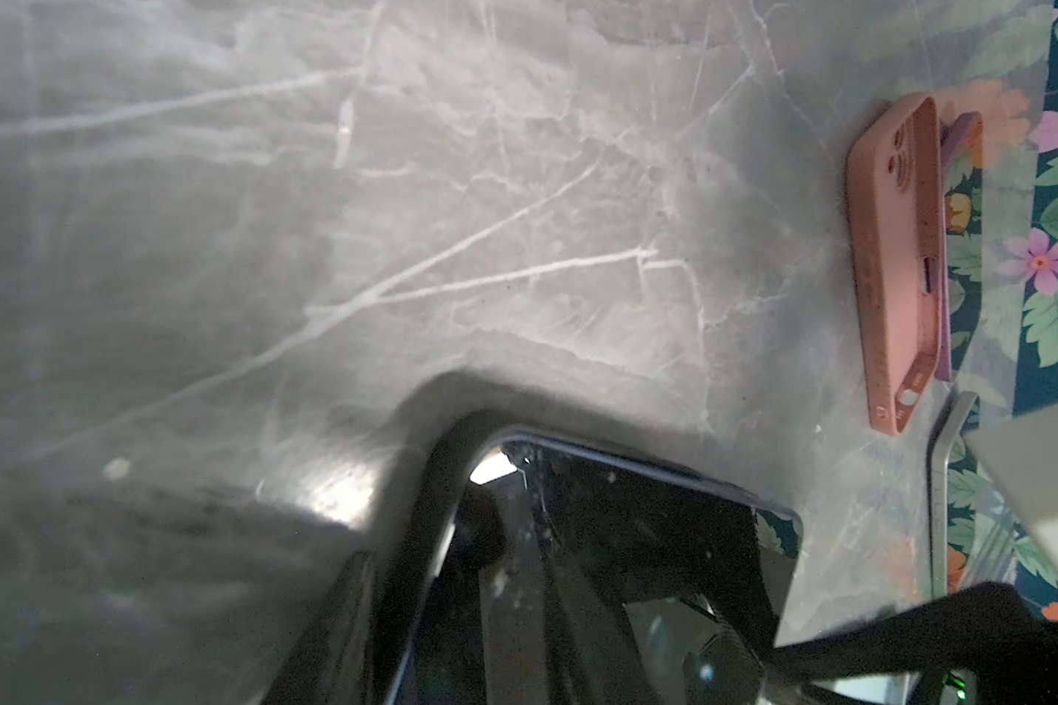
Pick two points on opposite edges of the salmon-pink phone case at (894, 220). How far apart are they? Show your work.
Physical size: about 15.8 cm
Opposite edges: (891, 107), (902, 429)
Apparent size = sqrt((902 - 891)^2 + (429 - 107)^2) = 322 px
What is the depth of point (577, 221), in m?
0.12
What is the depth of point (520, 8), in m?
0.11
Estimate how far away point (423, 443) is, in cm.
10.3
